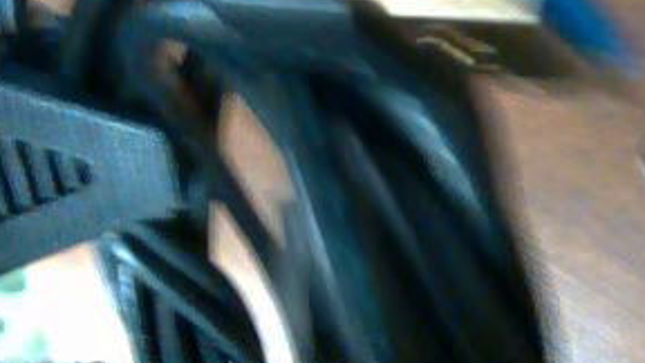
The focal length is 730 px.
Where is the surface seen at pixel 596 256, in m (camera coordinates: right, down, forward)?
(0.096, 0.026, 0.245)

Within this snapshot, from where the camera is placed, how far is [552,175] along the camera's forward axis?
0.27 meters

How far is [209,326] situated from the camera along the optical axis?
0.461 ft

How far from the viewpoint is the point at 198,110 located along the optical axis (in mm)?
130

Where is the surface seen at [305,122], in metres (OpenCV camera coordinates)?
(-0.002, -0.008, 0.098)

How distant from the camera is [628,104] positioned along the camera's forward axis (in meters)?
0.25

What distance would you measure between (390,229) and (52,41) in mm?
76

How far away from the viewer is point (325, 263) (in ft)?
0.32

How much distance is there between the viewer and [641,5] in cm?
25.5

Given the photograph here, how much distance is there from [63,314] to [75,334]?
0.05 m

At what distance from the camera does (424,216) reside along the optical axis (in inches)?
3.85

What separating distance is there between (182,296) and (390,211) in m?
0.06

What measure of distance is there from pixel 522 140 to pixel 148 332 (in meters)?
0.19

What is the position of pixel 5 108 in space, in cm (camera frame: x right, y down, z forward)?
(-5.1, -1.2, 12.6)

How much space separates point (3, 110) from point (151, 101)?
2.3 cm

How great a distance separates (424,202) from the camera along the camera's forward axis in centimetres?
9.8

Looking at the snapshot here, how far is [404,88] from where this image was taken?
9.1 centimetres
